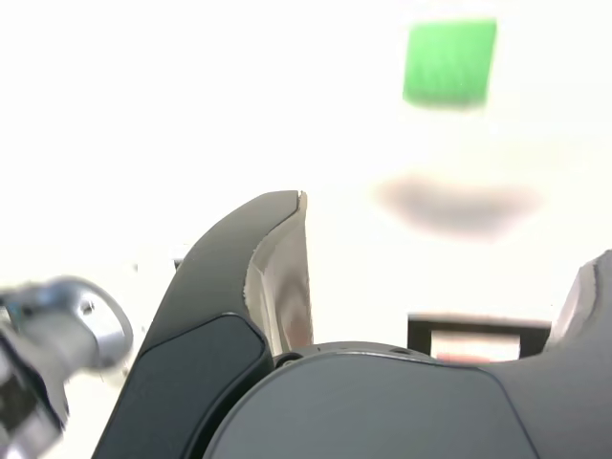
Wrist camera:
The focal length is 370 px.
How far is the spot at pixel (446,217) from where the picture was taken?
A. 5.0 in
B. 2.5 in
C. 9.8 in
C
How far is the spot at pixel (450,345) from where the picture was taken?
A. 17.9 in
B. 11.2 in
B
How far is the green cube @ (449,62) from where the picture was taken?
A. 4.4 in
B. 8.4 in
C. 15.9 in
B
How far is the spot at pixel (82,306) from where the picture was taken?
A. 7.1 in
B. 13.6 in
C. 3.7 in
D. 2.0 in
B
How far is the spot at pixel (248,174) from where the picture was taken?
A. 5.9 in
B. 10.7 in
B
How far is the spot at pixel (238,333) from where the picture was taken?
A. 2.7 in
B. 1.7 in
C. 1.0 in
A
